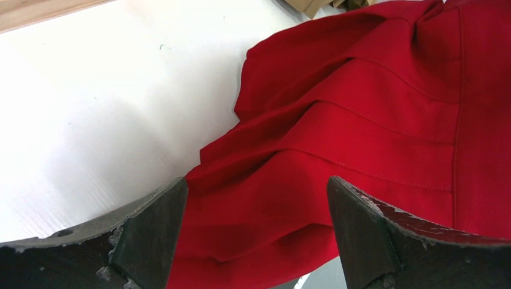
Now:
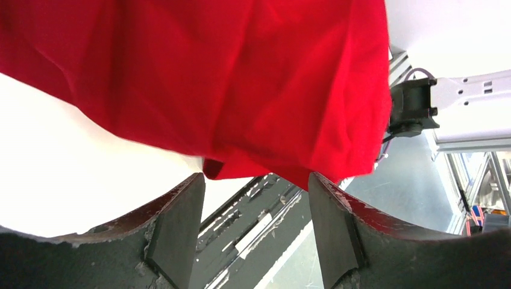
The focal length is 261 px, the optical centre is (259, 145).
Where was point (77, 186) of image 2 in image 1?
hidden
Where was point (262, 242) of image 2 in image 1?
hidden
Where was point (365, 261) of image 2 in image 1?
on the gripper
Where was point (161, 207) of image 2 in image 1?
on the gripper
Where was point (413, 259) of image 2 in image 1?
on the gripper
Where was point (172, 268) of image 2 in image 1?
on the gripper
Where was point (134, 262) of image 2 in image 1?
on the gripper
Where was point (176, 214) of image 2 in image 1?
on the gripper
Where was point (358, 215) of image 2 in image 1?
on the gripper
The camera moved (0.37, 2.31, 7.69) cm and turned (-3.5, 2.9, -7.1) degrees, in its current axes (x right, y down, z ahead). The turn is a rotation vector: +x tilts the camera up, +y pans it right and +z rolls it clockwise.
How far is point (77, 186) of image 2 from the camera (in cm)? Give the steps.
In image 1: hidden, so can't triangulate
Depth ≈ 25.2 cm
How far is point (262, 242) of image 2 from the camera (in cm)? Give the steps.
In image 1: hidden, so can't triangulate
Depth ≈ 37.1 cm
